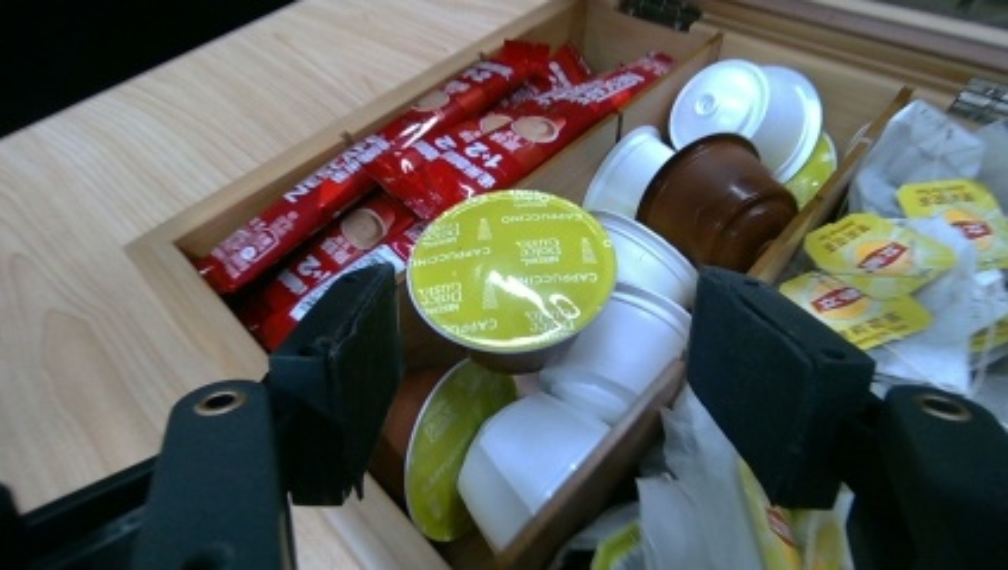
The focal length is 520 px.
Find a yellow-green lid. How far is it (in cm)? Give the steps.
Position in the image: (512, 260)
Edges: (407, 271), (614, 271)
Span in pixels = 614 - 407 = 207 px
Real span: about 5.2 cm
Distance from the camera = focal length * real span / span in pixels = 520 * 5.2 / 207 = 13.1 cm
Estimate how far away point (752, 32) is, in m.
0.20
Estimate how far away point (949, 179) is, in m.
0.17
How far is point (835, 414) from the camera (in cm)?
6.4
